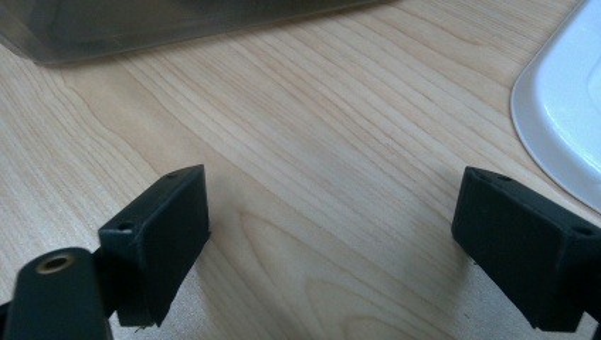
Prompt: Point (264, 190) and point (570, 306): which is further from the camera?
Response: Point (264, 190) sits farther back.

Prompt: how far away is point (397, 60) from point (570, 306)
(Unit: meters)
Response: Looks like 0.107 m.

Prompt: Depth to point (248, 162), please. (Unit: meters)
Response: It's about 0.113 m away.

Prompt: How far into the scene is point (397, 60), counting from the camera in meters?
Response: Approximately 0.136 m.

